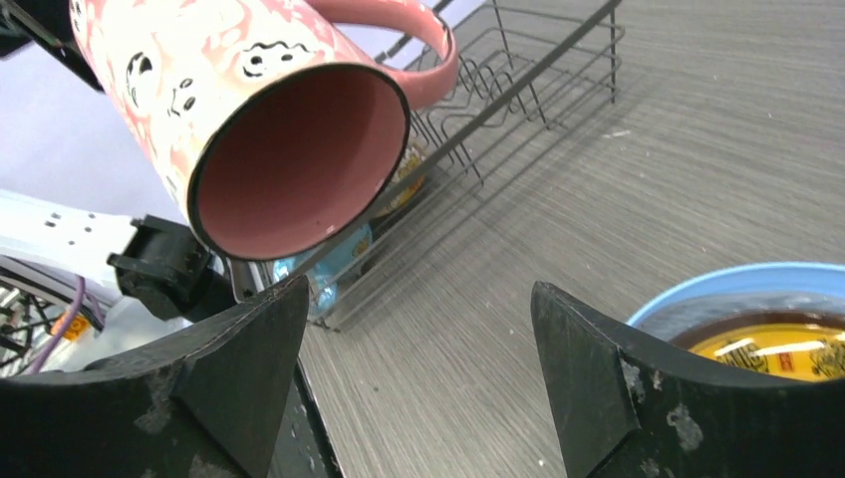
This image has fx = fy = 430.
Input: If each half of the frame held a separate inventory, which half's inventory, right or left, would contain the yellow patterned plate at [784, 344]?
Output: right
Input: Starting from the centre of the picture, which direction leads toward the yellow patterned plate at [784, 344], left or right?
Output: right
